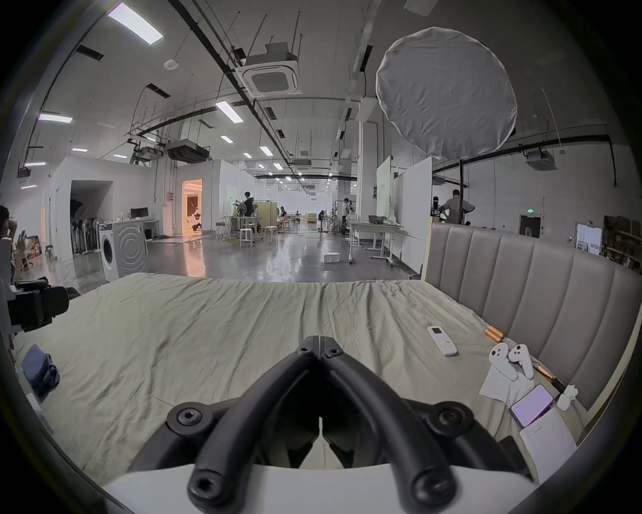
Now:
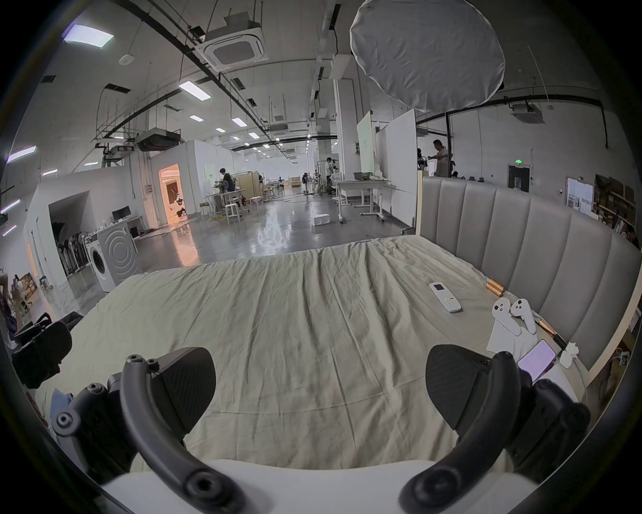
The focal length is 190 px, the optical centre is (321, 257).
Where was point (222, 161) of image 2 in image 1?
[244, 186]
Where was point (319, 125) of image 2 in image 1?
[341, 165]
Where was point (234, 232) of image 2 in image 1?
[244, 256]
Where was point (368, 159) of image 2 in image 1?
[384, 203]
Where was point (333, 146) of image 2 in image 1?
[352, 187]
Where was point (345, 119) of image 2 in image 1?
[367, 162]
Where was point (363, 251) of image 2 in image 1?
[366, 290]
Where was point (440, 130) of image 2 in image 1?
[456, 179]
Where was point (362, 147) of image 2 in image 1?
[379, 191]
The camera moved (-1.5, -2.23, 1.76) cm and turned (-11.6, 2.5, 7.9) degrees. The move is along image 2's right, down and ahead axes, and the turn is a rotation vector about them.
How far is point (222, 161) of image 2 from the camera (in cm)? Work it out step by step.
Match in image 1: (244, 186)
Lens distortion: too large to triangulate
Depth ≈ 620.1 cm
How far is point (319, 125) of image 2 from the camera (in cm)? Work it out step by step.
Match in image 1: (341, 165)
Lens distortion: too large to triangulate
Depth ≈ 620.8 cm
